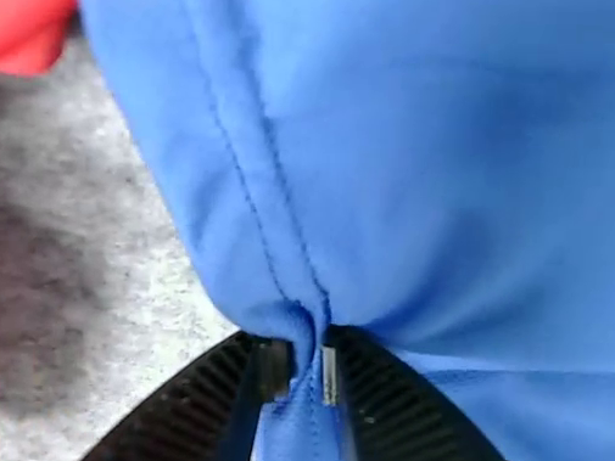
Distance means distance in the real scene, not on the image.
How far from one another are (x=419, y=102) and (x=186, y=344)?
62 millimetres

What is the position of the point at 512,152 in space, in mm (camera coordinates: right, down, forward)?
(30, -12, 82)

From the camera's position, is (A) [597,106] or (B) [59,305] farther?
(B) [59,305]

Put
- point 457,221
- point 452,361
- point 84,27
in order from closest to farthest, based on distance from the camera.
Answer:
point 84,27
point 457,221
point 452,361

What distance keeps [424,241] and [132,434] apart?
2.20 inches

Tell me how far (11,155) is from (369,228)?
0.054 metres

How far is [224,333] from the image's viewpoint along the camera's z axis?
10.4 cm

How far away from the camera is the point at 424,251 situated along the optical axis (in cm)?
9.3

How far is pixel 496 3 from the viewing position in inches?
2.67

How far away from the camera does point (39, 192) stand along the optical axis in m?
0.083

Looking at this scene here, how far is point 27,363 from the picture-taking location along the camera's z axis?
0.108 meters

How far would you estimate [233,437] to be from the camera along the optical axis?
9.2cm

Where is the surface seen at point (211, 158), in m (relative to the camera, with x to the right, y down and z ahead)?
(-0.014, -0.010, 0.081)

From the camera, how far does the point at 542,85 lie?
7.6cm

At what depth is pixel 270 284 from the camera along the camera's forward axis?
9.7cm

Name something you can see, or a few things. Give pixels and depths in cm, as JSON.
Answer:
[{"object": "blue shirt", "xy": [465, 138], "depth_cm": 8.1}]

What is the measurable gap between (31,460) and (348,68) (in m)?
0.116

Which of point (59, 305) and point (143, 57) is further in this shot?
point (59, 305)
